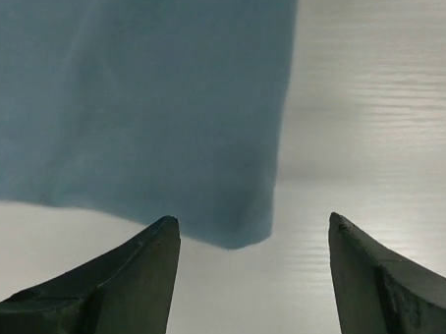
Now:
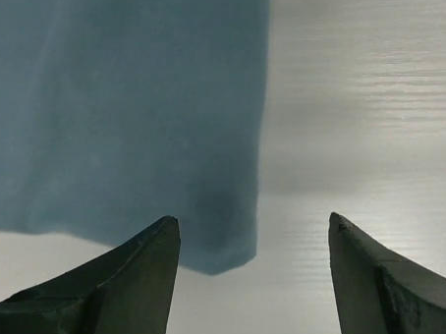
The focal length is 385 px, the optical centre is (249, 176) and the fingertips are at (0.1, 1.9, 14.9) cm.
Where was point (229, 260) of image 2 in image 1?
[246, 237]
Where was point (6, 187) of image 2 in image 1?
[33, 161]
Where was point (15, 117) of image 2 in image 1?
[46, 95]
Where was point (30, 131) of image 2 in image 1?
[60, 109]
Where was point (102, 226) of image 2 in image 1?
[123, 203]
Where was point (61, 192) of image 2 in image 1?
[87, 167]
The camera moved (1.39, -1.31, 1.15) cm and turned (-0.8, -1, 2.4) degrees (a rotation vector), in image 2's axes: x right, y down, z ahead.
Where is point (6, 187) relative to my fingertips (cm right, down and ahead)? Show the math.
In image 1: (33, 161)
Lens distortion: small
Without the rotation = (33, 161) rotated by (0.8, 1, -2.4) degrees = (41, 165)
Shift in x = 41 - 6 = 35 px
Pixels from centre = 41 - 249 = -208 px
Depth = (focal length × move right - pixels from centre × move ahead) / shift = (385 × 1.39 - (-208) × 1.15) / 35 = (535.15 - (-239.2)) / 35 = 774.35 / 35 = 22.1 cm
Right of the camera ≈ -14.1 cm
Down from the camera ≈ 0.6 cm
Offset = (right, down, depth) - fingertips = (-14.1, 0.6, 22.1) - (0.1, 1.9, 14.9) = (-14.2, -1.3, 7.2) cm
Would closing now pinch that exact spot? no
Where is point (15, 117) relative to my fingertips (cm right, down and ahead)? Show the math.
In image 1: (46, 95)
Lens distortion: small
Without the rotation = (46, 95) rotated by (0.8, 1, -2.4) degrees = (51, 99)
Shift in x = 51 - 15 = 36 px
Pixels from centre = 51 - 249 = -198 px
Depth = (focal length × move right - pixels from centre × move ahead) / shift = (385 × 1.39 - (-198) × 1.15) / 36 = (535.15 - (-227.7)) / 36 = 762.85 / 36 = 21.2 cm
Right of the camera ≈ -13.1 cm
Down from the camera ≈ -3.3 cm
Offset = (right, down, depth) - fingertips = (-13.1, -3.3, 21.2) - (0.1, 1.9, 14.9) = (-13.2, -5.2, 6.3) cm
Would closing now pinch that exact spot? no
